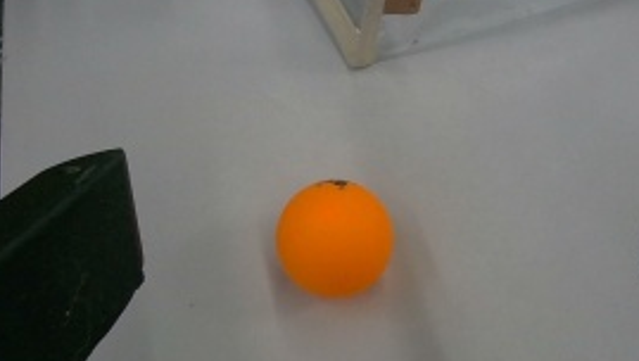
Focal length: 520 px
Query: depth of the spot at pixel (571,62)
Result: approx. 9.4 in
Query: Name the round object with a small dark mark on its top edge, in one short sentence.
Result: It is an orange ball that looks like a ping-pong ball.
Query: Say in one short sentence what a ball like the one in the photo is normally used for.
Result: It is normally used for playing games such as table tennis.
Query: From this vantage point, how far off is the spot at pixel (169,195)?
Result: approx. 8.5 in
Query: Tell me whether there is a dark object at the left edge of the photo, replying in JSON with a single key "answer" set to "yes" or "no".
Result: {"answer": "yes"}
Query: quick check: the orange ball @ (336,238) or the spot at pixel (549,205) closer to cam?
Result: the orange ball @ (336,238)
